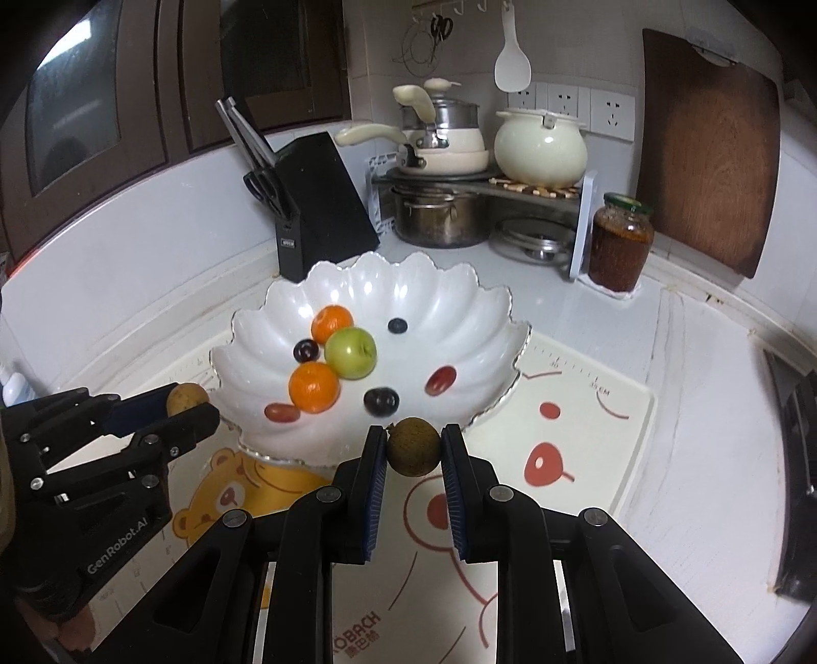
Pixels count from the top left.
How wide does the green apple near (350, 351) measure? No need to be exact.
=> 5 cm
